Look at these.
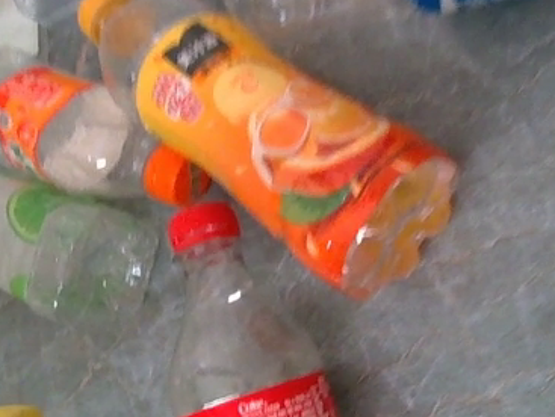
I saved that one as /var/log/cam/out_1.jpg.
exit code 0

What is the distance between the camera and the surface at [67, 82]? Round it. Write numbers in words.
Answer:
Thirty-one centimetres.
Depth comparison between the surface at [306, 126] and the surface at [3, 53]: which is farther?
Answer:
The surface at [3, 53].
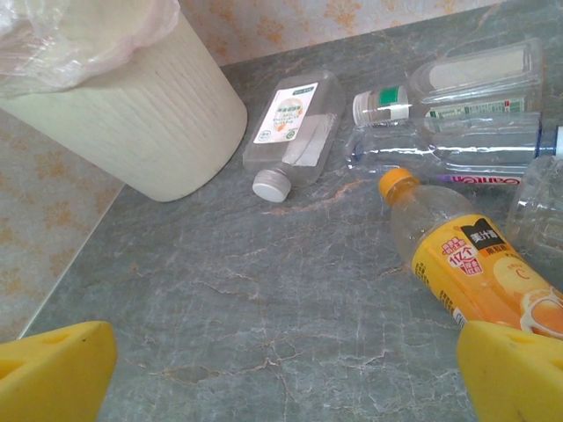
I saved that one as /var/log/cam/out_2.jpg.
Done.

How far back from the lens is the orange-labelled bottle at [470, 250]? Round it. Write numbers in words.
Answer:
Twenty-one centimetres.
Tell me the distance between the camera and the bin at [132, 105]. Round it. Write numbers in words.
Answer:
Thirty-nine centimetres.
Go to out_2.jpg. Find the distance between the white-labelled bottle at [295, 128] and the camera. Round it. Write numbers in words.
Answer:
Thirty-eight centimetres.
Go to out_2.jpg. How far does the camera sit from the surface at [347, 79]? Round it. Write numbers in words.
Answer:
Forty-seven centimetres.
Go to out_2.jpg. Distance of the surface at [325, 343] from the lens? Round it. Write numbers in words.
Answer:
Twenty-nine centimetres.
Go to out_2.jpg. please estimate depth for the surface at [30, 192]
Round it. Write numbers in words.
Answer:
Sixty centimetres.
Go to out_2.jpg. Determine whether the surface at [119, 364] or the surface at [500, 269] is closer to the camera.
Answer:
The surface at [500, 269].
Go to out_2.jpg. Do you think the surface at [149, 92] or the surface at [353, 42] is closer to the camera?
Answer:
The surface at [149, 92].
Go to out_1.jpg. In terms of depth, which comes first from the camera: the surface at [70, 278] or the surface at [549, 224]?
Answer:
The surface at [549, 224].
